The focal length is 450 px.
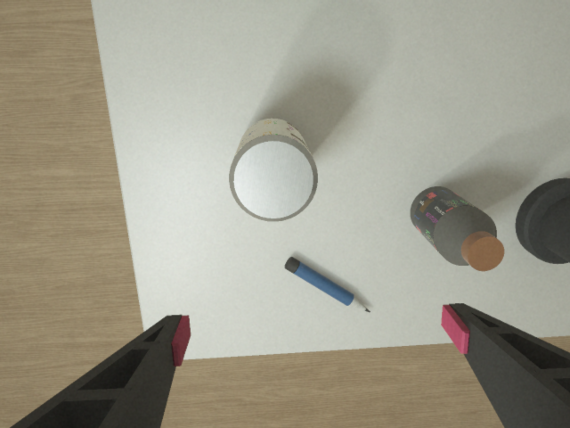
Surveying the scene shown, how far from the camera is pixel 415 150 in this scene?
0.450 metres

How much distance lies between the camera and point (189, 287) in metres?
0.488

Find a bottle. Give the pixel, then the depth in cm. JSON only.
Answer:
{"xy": [457, 228], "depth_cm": 37.8}

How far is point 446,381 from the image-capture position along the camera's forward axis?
4.452ft

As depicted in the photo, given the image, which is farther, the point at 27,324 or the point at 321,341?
the point at 27,324

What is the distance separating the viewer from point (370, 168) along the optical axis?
1.489 feet

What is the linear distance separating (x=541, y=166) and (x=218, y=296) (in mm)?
366

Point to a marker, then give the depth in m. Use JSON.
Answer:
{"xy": [323, 283], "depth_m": 0.476}

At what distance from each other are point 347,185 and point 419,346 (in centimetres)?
101.0

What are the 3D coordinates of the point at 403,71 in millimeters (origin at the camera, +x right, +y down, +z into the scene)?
(113, -135, 427)

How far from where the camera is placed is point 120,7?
40.2 centimetres

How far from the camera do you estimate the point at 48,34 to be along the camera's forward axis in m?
1.029

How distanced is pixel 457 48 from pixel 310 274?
262 millimetres

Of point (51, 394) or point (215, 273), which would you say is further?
point (51, 394)

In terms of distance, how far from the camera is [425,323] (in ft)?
1.677

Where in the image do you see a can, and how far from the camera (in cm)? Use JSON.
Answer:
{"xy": [272, 171], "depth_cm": 32.7}

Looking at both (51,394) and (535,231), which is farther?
(51,394)

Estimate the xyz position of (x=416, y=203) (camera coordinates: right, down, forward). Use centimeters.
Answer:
(13.4, -1.0, 45.6)

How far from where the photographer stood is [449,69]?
0.427 meters

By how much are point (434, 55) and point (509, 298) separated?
0.924 feet
